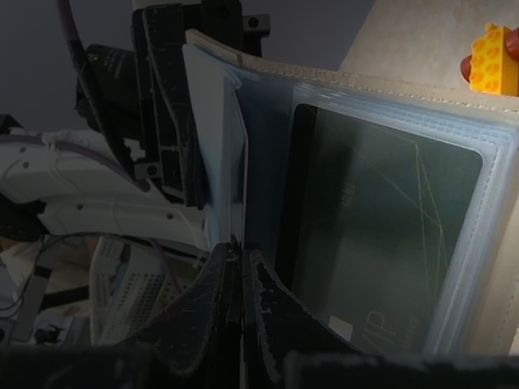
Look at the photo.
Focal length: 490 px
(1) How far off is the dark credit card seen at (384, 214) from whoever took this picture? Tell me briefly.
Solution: Roughly 146mm from the viewpoint.
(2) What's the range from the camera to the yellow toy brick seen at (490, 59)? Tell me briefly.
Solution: I'd estimate 396mm.
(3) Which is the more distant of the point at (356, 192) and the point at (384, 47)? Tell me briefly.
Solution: The point at (384, 47), by depth.
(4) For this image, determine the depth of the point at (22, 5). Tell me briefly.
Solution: It's roughly 675mm from the lens.
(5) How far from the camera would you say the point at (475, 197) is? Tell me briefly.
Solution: Roughly 125mm.
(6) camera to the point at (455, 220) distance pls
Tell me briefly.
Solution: Somewhere near 131mm.
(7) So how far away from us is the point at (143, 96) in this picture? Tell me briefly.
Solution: Somewhere near 274mm.
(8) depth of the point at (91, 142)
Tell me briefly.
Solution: Around 443mm.
